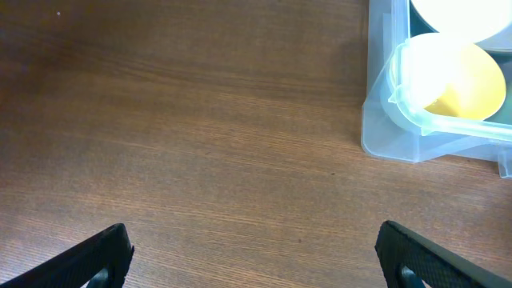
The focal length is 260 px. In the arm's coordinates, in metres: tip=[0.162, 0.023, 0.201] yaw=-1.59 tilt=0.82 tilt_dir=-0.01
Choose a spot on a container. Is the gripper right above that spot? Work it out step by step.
Container: at (474, 139)
Where the gripper would land: (257, 241)
Error right in the image ≈ 0.188 m
Error up in the image ≈ 0.084 m
Image right, in the arm's axes = (cos(yaw), sin(yaw)) = (cos(-1.59), sin(-1.59)) = (-0.019, -1.000)
Image up, in the arm's axes = (-sin(yaw), cos(yaw)) = (1.000, -0.019)
Move = error right × image right + error up × image up = 0.188 × (-0.019, -1.000) + 0.084 × (1.000, -0.019) = (0.080, -0.190) m
Target = tip + move = (0.162, 0.023) + (0.080, -0.190) = (0.242, -0.167) m
Distance to move = √(0.080² + (-0.190)²) = 0.206 m
Lined up (within 0.02 m)? 0.206 ≥ 0.02, so no
